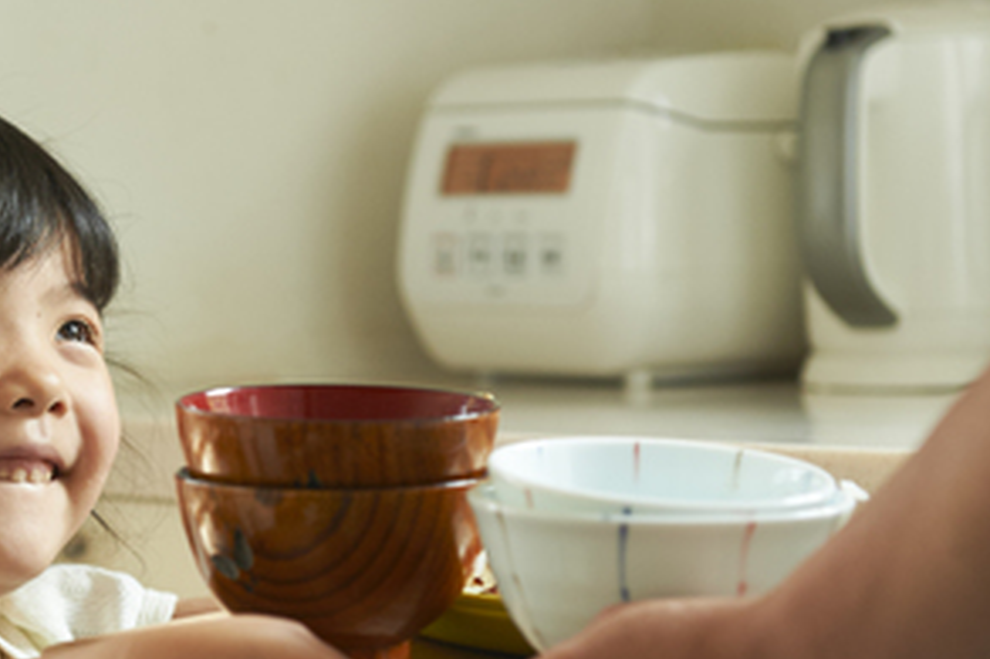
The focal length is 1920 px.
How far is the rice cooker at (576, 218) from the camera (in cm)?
159.1
